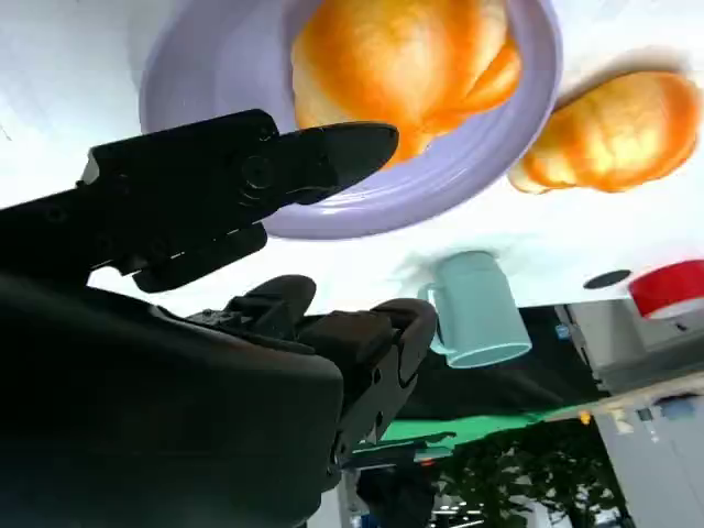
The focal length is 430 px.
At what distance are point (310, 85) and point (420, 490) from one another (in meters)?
3.124

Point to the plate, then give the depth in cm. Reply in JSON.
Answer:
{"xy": [363, 215], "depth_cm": 29.6}

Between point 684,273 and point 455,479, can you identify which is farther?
point 455,479

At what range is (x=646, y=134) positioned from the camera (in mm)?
226

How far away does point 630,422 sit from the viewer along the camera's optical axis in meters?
2.066

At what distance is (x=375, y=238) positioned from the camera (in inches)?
14.16

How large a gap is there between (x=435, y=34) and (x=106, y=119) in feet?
0.514

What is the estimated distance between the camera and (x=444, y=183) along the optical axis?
0.279m

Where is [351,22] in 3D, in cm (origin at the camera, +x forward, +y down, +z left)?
(15.0, -8.7, 0.0)

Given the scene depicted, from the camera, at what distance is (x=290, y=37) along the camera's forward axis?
7.14 inches

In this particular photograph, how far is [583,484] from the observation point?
315.1 cm

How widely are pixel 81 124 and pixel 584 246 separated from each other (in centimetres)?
43.9

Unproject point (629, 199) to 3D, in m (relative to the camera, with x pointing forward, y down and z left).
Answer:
(0.364, -0.059, -0.236)

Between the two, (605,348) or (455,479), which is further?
(455,479)

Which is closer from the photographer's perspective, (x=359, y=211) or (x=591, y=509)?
(x=359, y=211)

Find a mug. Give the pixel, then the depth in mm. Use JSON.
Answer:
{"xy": [473, 314], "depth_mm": 389}

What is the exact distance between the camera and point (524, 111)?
222 millimetres

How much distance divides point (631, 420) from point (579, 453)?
135.5 centimetres

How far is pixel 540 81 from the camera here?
0.202 metres
